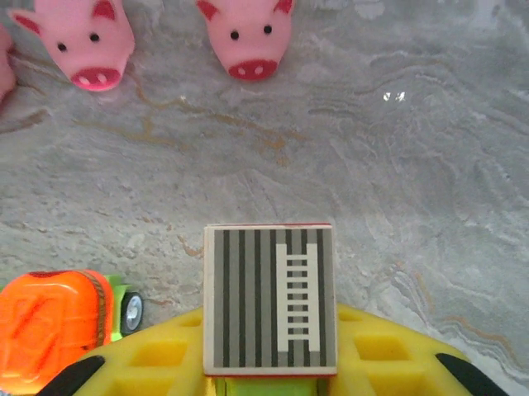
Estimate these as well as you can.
(1) To put a marker next to the orange-topped blocky toy @ (59, 315) on the side farthest from the grey-topped blocky toy @ (270, 300), should it go on the left or right of the orange-topped blocky toy @ (59, 315) in the photo?
Solution: left
(2) Taking horizontal pixel position as a number rising toward the right, does the orange-topped blocky toy @ (59, 315) score higher than the grey-topped blocky toy @ (270, 300)?
Solution: no
